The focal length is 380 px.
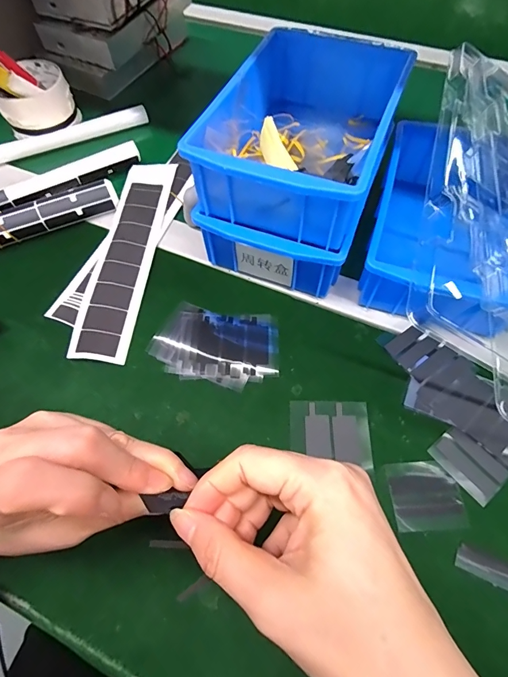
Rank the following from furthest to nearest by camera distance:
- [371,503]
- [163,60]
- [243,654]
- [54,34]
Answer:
[163,60] > [54,34] > [243,654] > [371,503]

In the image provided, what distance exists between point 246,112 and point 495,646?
44.3 cm

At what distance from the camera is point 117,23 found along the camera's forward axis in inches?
18.72

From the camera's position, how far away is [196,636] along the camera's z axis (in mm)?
234

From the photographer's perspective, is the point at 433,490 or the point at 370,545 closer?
the point at 370,545

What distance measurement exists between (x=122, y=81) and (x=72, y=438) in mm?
562

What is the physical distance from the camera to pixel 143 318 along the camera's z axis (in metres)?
0.348

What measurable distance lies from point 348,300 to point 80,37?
0.488m

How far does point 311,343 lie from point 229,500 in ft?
0.596

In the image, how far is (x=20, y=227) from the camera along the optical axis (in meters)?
0.380

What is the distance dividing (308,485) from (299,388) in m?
0.163

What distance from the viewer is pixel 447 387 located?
1.014 feet

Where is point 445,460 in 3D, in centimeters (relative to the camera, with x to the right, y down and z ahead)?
(14.4, 9.2, 28.3)

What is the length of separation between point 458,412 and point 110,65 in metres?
0.591

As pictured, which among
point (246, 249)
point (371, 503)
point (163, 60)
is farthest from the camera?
point (163, 60)

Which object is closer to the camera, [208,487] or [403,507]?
[208,487]

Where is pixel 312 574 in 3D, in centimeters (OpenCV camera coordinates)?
(2.1, 8.6, 13.7)

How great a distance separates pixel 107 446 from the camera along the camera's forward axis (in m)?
0.167

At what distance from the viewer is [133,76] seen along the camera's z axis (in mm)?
544

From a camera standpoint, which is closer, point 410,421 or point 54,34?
point 410,421

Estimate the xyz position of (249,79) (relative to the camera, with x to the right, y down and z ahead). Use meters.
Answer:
(-0.004, -0.225, 0.327)

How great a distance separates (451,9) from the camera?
2.034ft

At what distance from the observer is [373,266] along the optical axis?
0.289m
